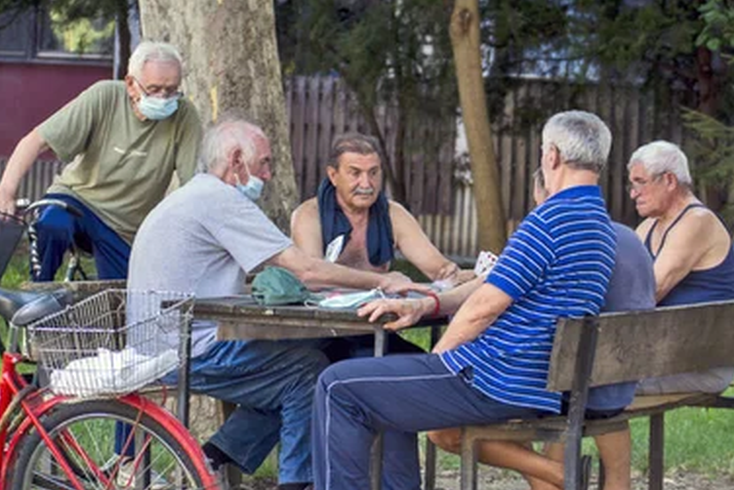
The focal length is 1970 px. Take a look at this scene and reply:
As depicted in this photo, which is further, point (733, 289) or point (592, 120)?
point (733, 289)

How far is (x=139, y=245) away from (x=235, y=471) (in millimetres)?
1194

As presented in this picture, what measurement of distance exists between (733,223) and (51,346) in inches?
428

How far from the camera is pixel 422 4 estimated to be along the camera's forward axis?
70.4ft

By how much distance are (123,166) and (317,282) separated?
1424 mm

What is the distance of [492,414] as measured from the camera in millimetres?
6551

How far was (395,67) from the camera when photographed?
22.0 meters

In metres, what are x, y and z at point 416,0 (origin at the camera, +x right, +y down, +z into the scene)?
(0.54, -2.65, 21.40)

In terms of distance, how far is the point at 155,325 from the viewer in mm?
6003

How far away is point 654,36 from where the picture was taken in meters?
20.3

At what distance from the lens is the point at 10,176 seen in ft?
24.9

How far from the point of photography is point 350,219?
801 centimetres

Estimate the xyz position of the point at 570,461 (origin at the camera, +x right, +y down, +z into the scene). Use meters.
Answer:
(0.68, 0.73, 6.61)

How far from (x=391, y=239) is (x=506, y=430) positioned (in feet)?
5.36

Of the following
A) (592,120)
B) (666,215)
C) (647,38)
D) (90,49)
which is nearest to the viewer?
(592,120)

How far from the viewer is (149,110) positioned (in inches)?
313

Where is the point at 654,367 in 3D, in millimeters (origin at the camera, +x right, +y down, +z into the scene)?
(1024, 438, 6993)

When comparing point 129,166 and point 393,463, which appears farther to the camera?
point 129,166

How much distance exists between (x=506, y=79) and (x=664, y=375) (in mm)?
14909

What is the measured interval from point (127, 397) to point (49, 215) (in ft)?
7.89

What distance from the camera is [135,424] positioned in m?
5.76

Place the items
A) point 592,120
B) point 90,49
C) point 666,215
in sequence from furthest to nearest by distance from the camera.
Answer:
point 90,49, point 666,215, point 592,120

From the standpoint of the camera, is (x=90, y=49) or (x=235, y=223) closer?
(x=235, y=223)
